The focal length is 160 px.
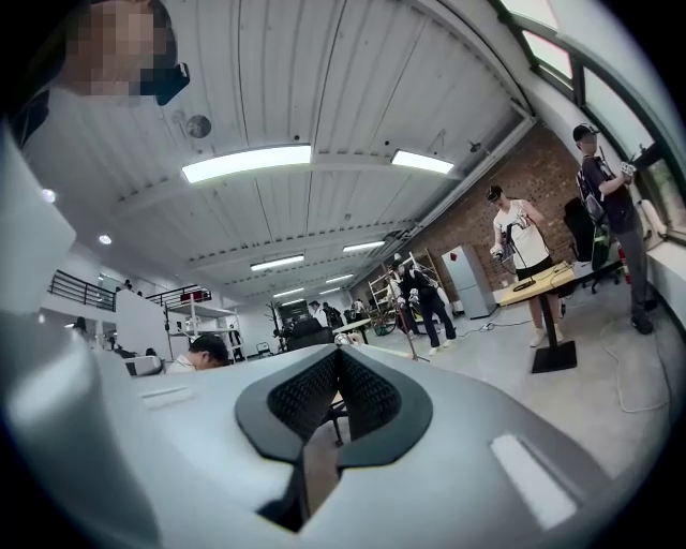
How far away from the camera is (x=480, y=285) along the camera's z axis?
2.511 meters

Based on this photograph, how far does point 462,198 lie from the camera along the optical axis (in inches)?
110.75

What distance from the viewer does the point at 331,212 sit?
2803 millimetres

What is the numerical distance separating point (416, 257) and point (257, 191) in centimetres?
391.2

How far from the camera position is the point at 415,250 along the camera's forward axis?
4.524m

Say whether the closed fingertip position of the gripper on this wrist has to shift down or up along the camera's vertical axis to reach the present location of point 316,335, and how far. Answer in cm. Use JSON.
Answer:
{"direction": "down", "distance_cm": 64.9}

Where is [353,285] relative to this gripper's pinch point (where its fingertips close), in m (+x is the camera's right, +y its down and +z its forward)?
(0.310, 0.523, 5.695)

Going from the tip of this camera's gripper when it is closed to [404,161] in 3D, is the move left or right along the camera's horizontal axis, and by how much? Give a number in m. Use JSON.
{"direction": "right", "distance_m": 0.719}

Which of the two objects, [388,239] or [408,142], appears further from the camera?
[388,239]

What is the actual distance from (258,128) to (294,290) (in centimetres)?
479.2

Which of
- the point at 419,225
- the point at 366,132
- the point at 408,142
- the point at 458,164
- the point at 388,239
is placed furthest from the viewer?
the point at 388,239

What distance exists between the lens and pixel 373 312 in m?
5.439

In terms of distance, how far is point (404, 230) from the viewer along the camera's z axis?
4193 millimetres

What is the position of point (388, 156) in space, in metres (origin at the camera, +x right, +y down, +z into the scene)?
(0.597, -1.554, 1.904)

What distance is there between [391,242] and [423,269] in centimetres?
121.7

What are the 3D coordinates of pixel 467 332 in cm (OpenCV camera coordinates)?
(206.4, 106.1, 223.1)

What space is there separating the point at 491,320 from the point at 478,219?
1.943 m

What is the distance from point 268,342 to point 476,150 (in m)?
7.310

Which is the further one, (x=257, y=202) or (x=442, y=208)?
(x=442, y=208)

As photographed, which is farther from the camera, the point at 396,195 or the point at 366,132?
the point at 396,195

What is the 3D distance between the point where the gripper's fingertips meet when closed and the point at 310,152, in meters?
1.595

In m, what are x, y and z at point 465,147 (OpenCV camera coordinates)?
(2.003, -2.029, 1.918)

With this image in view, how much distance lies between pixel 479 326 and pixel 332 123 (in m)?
3.561

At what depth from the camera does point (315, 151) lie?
5.172 ft

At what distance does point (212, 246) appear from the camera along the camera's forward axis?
239.9 cm

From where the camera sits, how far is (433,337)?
213.0 cm

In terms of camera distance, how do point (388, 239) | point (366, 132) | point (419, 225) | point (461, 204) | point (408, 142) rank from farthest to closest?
point (388, 239), point (419, 225), point (461, 204), point (408, 142), point (366, 132)
